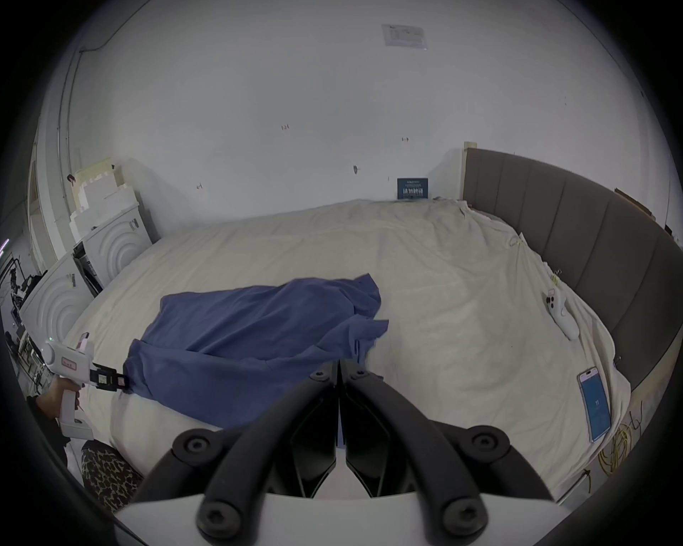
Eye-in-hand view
Looking through the camera, the spot at <401, 287> is about 430 mm away.
From the lens, the spot at <350, 317> is about 353 mm away.
The depth of the spot at <385, 239> is 613 mm.
The spot at <216, 406> has a depth from the camera of 229 mm.
The spot at <310, 200> appears at a camera distance of 1074 mm.
The z-distance from the camera to the spot at <449, 187> is 986 mm.
The range from the camera to the spot at <404, 247> is 561 mm.
